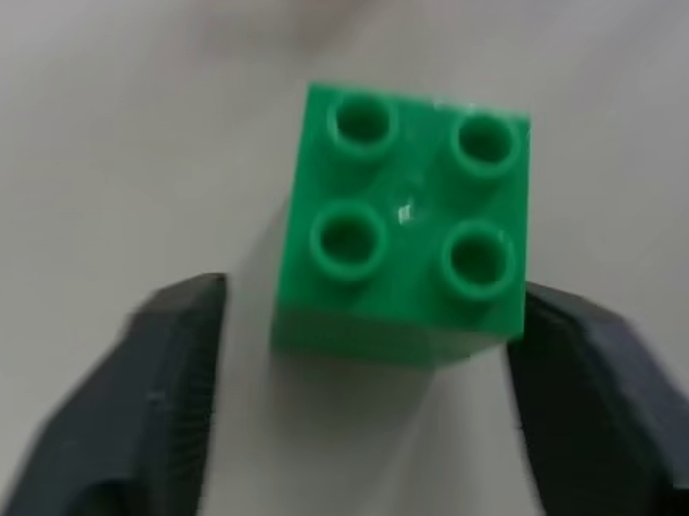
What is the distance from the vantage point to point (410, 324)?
3.27 inches

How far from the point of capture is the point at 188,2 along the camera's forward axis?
135mm

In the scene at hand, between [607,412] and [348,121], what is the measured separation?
0.048 metres

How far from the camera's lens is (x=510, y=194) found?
8.5 cm

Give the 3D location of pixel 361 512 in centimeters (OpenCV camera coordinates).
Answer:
(0.3, 4.3, 10.5)

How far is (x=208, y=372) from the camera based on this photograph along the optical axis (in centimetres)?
8.8

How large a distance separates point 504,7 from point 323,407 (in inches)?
3.72

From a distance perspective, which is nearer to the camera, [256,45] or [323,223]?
[323,223]

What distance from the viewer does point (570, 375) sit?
3.02 inches

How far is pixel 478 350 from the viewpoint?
9.1 centimetres

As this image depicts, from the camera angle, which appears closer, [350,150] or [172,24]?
[350,150]

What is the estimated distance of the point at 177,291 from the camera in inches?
3.56

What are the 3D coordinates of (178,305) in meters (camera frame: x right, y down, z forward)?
(-0.022, 0.006, 0.082)

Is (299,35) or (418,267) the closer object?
(418,267)

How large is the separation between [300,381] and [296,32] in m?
0.074

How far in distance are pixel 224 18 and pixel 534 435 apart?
0.104 m

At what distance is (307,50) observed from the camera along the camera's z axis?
0.435 ft

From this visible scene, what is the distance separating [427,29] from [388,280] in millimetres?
76

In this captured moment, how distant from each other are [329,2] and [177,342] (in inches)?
3.64

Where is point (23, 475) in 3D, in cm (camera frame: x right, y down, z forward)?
(-3.2, 2.2, 6.0)

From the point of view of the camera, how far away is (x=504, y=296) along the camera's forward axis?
8.0cm
